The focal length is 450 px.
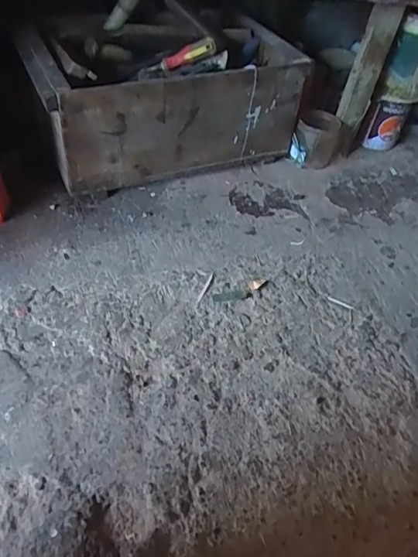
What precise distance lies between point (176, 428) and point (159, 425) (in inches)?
0.87

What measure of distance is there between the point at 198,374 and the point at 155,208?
1.228ft

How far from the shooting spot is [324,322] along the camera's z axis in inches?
28.89

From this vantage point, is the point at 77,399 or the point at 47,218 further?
the point at 47,218

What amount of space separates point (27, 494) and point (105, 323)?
253 mm

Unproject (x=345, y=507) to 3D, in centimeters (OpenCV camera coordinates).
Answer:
(16.7, 28.0, 54.5)

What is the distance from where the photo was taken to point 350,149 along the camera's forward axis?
1107 millimetres

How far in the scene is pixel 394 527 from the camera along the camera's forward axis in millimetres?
533

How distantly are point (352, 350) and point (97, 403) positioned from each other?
1.287 ft

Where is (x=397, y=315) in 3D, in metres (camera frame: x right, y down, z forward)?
(0.318, 0.062, 0.751)

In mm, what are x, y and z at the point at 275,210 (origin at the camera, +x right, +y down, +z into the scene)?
(138, -139, 916)

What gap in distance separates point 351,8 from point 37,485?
4.394ft

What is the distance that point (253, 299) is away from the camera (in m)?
0.752

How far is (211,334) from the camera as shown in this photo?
70.2cm

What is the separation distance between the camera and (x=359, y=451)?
0.596 meters

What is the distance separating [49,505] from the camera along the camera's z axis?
1.681 feet

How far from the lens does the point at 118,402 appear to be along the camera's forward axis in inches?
23.90

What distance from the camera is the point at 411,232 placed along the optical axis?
0.914 metres

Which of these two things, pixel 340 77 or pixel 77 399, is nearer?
pixel 77 399

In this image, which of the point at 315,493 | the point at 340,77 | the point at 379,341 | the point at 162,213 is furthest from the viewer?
the point at 340,77

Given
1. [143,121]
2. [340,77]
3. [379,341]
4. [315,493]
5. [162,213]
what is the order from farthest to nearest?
1. [340,77]
2. [162,213]
3. [143,121]
4. [379,341]
5. [315,493]

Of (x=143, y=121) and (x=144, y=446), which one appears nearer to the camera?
(x=144, y=446)

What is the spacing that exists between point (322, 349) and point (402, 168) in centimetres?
60.4
